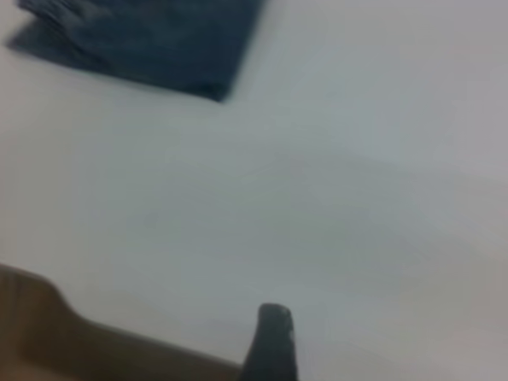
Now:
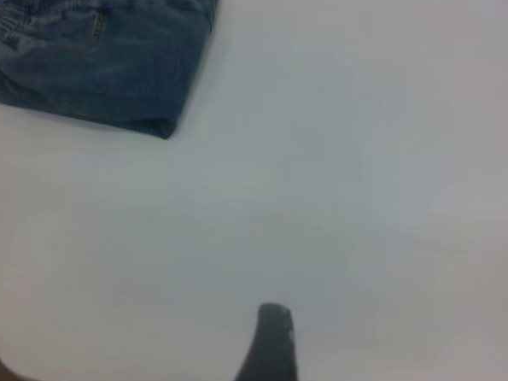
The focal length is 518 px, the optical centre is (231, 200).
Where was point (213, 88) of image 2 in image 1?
[266, 54]
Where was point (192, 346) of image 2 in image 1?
[242, 300]
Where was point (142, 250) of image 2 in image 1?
[197, 211]
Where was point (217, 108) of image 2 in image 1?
[270, 75]
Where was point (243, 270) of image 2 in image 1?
[291, 233]
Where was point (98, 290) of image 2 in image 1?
[157, 246]
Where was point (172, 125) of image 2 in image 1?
[224, 88]
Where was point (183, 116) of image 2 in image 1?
[236, 82]
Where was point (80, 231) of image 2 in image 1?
[141, 192]
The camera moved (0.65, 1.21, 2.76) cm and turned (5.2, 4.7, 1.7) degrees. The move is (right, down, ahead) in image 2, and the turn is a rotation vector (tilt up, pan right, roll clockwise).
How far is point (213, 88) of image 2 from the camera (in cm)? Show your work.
Same point in image 1: (266, 54)
Lens distortion: small
Corrected for the turn = (266, 54) rotated by (-5.2, -4.7, -1.7) degrees = (220, 104)
Shift in y = 104 − 88 = 16 px
Pixels from centre = 104 − 200 = -96 px
Depth = (focal length × move down − pixels from centre × move ahead) ÷ shift = (518 × 1.21 − (-96) × 2.76) ÷ 16 = (626.78 − (-264.96)) ÷ 16 = 891.74 ÷ 16 = 55.7 cm
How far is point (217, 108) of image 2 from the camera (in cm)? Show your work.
Same point in image 1: (270, 75)
Lens distortion: small
Corrected for the turn = (270, 75) rotated by (-5.2, -4.7, -1.7) degrees = (224, 124)
Shift in y = 124 − 108 = 16 px
Pixels from centre = 124 − 200 = -76 px
Depth = (focal length × move down − pixels from centre × move ahead) ÷ shift = (518 × 1.21 − (-76) × 2.76) ÷ 16 = (626.78 − (-209.76)) ÷ 16 = 836.54 ÷ 16 = 52.3 cm
